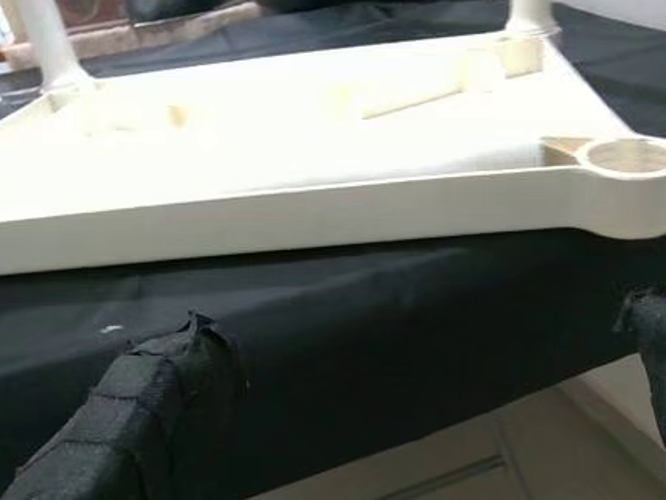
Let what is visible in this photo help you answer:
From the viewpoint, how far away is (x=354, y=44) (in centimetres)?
77.7

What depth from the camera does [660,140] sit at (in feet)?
0.969

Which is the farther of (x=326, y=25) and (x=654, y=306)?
(x=326, y=25)

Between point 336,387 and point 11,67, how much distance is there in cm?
118.2

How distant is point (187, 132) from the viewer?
0.518 metres

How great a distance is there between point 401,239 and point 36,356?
0.582 ft

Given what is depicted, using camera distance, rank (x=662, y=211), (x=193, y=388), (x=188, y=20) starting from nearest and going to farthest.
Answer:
(x=193, y=388)
(x=662, y=211)
(x=188, y=20)

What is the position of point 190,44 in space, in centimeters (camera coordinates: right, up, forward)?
(-20.0, 29.0, 93.0)

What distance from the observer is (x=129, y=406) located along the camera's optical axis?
0.075m

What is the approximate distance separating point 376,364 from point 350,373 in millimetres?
13

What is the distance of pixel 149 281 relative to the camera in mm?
340

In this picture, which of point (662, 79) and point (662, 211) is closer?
point (662, 211)

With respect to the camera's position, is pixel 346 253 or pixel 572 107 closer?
pixel 346 253

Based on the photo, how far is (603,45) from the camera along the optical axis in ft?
2.074

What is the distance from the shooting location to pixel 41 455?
2.74 inches

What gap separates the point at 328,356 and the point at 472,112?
26.7 cm

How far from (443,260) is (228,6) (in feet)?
3.745

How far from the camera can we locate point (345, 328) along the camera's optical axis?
0.960 ft

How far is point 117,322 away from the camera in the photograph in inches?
12.12

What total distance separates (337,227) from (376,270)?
0.035 m

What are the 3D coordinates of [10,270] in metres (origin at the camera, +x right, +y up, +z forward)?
(-0.181, -0.012, 0.373)

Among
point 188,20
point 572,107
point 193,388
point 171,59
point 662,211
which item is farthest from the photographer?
point 188,20

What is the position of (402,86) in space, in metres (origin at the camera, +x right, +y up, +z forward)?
(0.059, 0.135, 0.527)
